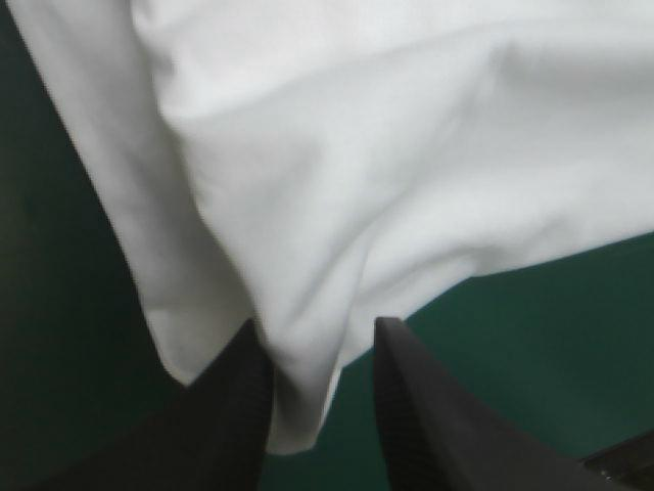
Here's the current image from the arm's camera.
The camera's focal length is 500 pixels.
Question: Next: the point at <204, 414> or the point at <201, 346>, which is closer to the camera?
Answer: The point at <204, 414> is closer.

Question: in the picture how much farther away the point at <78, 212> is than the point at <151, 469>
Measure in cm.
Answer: Close to 8.8cm.

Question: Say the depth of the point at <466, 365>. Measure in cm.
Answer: Depth: 20.4cm.

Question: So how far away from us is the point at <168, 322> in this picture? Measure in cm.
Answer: Roughly 16.4cm.

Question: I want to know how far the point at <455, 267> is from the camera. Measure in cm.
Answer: Somewhere near 18.2cm.

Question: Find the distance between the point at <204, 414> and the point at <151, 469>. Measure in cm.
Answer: Somewhere around 1.5cm.

